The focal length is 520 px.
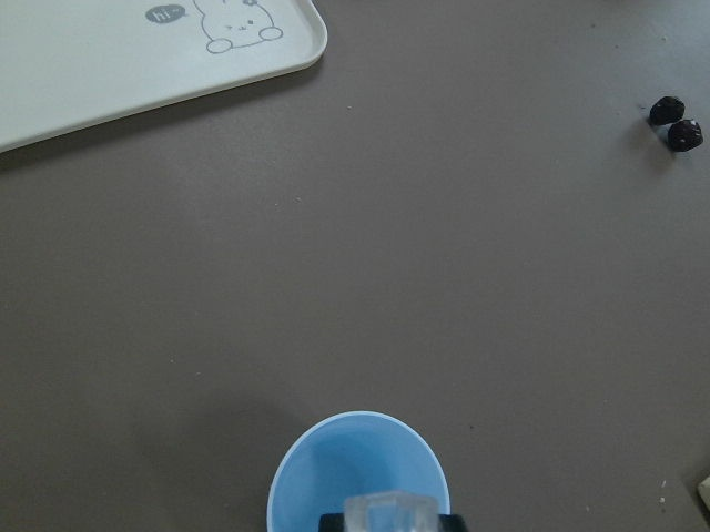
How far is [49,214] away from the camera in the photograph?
0.300 metres

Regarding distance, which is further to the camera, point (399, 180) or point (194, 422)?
point (399, 180)

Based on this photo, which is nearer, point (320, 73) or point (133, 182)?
point (133, 182)

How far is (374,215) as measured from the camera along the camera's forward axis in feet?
1.161

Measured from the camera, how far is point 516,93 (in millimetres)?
429

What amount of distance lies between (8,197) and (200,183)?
0.353 ft

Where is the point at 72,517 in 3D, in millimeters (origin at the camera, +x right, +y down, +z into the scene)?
(-139, 122, 251)

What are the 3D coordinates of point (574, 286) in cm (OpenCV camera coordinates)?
(15.9, 1.3, 37.5)

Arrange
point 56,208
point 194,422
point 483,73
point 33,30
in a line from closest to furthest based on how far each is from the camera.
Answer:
point 194,422, point 56,208, point 33,30, point 483,73

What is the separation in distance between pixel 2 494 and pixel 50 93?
0.234 m

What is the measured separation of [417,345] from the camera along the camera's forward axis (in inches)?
12.93

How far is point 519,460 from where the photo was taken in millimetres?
318

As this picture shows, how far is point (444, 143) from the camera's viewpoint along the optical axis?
39.1cm

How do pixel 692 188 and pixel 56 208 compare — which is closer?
pixel 56 208

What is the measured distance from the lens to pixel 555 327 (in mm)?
358

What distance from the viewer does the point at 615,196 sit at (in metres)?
0.415

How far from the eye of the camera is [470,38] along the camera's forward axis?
0.438 m

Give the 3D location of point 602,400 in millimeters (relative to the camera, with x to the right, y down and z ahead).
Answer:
(167, 89, 347)

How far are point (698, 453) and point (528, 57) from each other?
0.336m

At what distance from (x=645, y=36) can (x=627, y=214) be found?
0.214 metres

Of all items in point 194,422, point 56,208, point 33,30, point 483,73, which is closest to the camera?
point 194,422

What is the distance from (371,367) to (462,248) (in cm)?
10.9

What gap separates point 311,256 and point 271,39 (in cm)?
17.3
